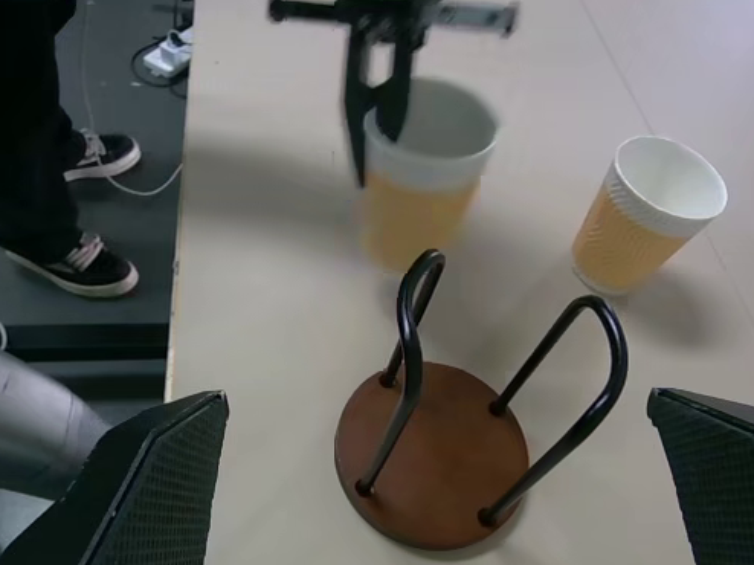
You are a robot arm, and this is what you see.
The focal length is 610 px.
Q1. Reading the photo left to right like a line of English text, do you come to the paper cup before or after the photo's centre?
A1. after

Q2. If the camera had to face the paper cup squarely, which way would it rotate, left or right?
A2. right

